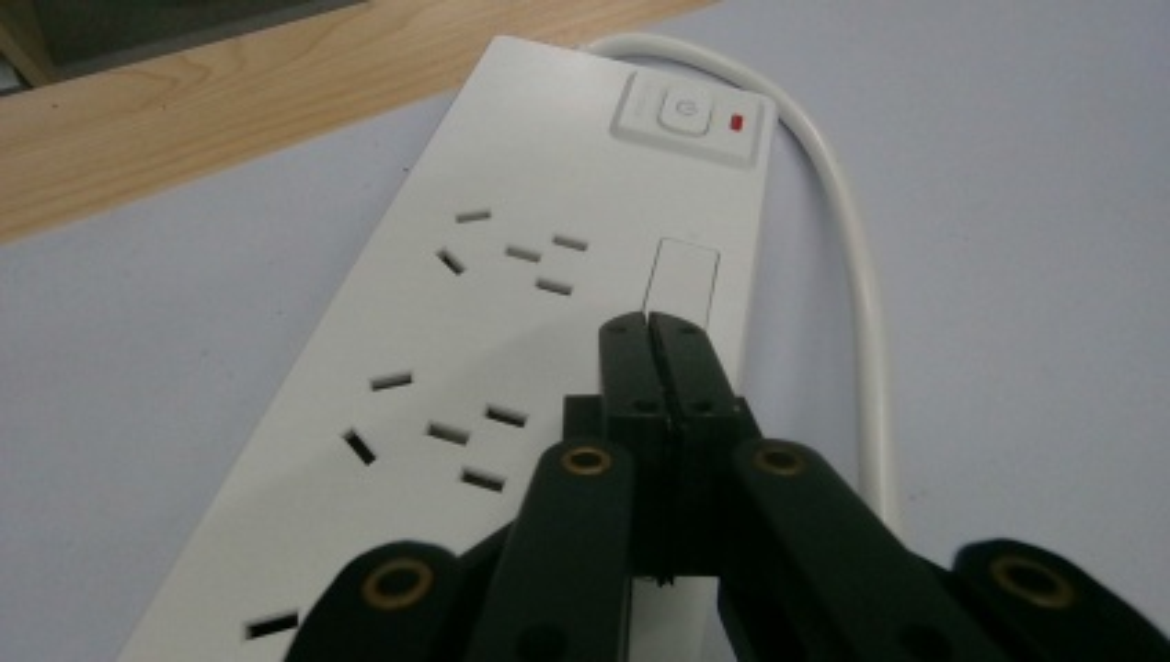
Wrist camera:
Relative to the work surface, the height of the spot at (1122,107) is 0.0 centimeters.
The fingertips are 3.2 centimeters off the work surface.
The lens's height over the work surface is 13.2 centimeters.
